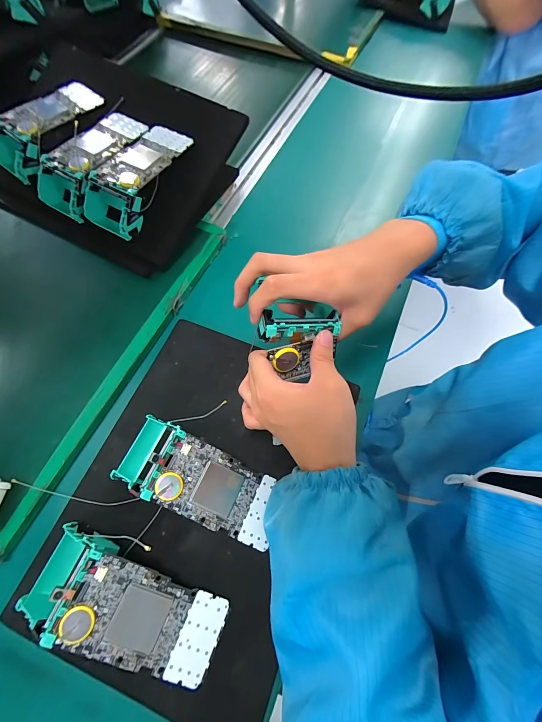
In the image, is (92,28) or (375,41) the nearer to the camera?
(92,28)

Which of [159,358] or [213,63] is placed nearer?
[159,358]

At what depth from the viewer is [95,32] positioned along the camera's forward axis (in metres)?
0.63

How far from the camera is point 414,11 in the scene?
32.22 inches

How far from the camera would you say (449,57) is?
0.83 metres

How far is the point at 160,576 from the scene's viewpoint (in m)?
0.26

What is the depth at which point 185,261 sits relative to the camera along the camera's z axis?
43.3 centimetres

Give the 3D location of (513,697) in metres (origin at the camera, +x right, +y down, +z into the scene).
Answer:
(0.130, 0.182, 0.162)

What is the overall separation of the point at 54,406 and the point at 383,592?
1.188 feet

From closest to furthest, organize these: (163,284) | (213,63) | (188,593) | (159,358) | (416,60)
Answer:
(188,593) < (159,358) < (163,284) < (213,63) < (416,60)

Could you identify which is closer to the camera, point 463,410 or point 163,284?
point 463,410

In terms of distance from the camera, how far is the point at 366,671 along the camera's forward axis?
0.585 feet

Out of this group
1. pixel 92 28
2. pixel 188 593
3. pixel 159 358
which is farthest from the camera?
pixel 92 28

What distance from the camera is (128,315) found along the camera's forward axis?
383 millimetres

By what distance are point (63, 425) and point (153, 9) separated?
1023mm

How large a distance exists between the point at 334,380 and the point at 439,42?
1.09 m

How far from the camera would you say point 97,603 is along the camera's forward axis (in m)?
0.24

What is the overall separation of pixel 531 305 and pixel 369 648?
357mm

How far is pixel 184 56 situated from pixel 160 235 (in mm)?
665

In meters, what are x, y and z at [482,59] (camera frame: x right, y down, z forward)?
(0.582, -0.832, 0.856)

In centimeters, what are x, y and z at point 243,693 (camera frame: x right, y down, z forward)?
(-2.6, 30.4, 26.6)

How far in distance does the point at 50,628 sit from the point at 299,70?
3.534 ft

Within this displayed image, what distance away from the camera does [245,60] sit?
28.62 inches
